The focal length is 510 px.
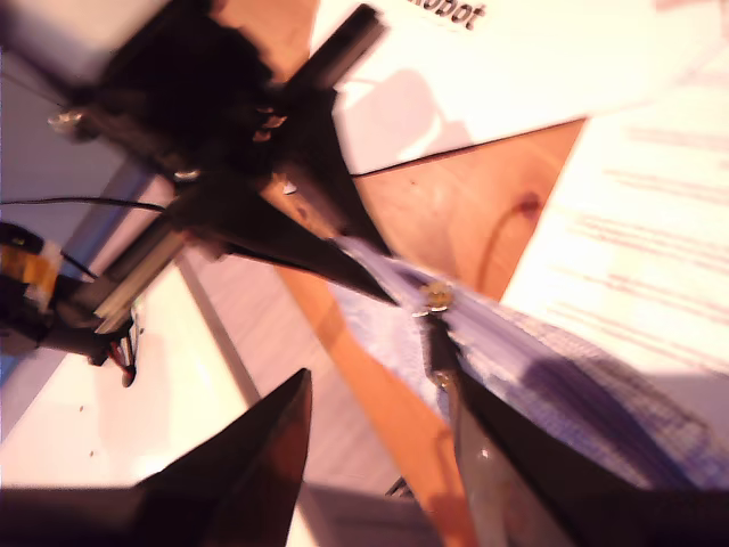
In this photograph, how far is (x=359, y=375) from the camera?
31.0 cm

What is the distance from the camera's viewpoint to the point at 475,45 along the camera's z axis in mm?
342

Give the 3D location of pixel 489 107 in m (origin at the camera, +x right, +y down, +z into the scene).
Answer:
(0.072, -0.103, 0.317)

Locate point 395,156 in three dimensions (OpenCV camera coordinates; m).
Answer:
(0.016, -0.082, 0.352)

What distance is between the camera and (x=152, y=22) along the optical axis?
0.174 meters

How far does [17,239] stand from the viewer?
380 millimetres

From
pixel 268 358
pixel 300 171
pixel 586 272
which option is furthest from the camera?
pixel 268 358

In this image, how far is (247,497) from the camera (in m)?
0.085

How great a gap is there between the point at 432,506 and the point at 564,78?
0.241m

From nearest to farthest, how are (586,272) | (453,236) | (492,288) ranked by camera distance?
(586,272)
(492,288)
(453,236)

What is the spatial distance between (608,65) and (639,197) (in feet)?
0.272

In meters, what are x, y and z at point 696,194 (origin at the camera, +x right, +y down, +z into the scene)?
(0.144, -0.036, 0.230)

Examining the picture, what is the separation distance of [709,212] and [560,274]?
0.217ft

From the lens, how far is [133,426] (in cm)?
42.6

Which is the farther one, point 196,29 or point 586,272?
point 586,272

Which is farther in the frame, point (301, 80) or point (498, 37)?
point (498, 37)

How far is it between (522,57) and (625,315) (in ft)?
0.570

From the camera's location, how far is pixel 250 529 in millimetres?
87

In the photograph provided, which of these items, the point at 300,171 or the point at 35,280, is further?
the point at 35,280

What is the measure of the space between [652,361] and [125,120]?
222 millimetres

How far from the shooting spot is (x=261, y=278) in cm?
40.4

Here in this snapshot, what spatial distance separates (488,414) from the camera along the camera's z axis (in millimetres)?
104

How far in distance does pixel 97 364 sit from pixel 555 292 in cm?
41.4
